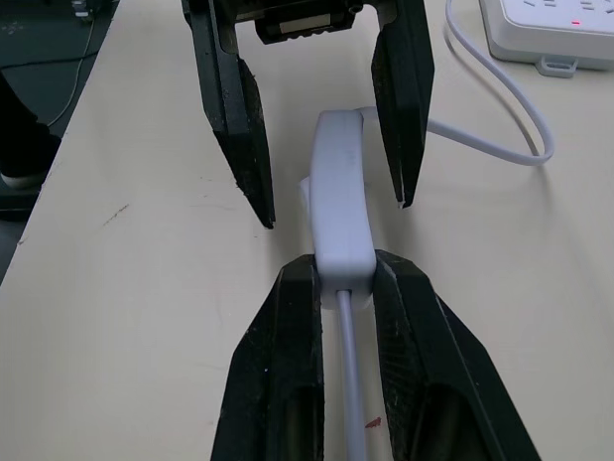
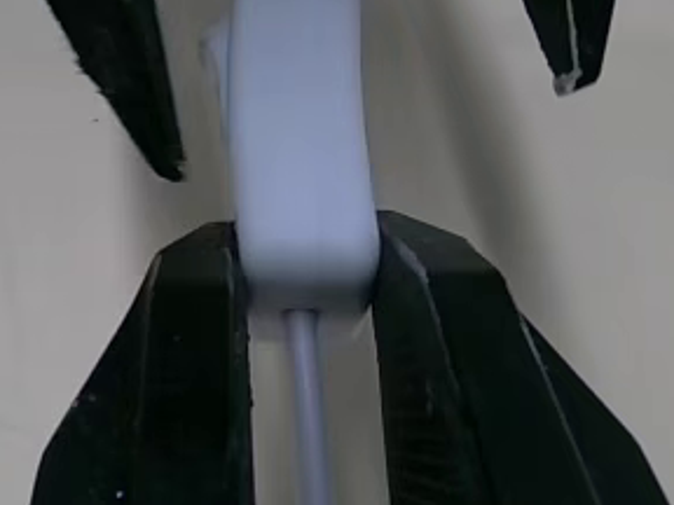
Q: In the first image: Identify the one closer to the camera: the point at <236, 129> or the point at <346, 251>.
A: Pretty sure it's the point at <346, 251>.
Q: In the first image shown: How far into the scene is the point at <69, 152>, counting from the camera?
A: Roughly 0.219 m.
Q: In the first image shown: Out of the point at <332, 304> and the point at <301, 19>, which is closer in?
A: The point at <332, 304>, by the look of it.
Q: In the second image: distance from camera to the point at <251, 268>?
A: Its depth is about 0.088 m.
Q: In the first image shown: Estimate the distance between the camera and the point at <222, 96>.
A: 0.112 m from the camera.
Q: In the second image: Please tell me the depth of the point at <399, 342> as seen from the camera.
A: 0.084 m from the camera.
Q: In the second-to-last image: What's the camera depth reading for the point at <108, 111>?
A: That's 0.237 m.
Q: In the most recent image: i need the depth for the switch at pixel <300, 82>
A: Estimated at 0.094 m.
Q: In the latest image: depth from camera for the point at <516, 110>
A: Depth: 0.199 m.
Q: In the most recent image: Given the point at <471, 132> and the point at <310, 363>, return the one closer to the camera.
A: The point at <310, 363> sits closer.
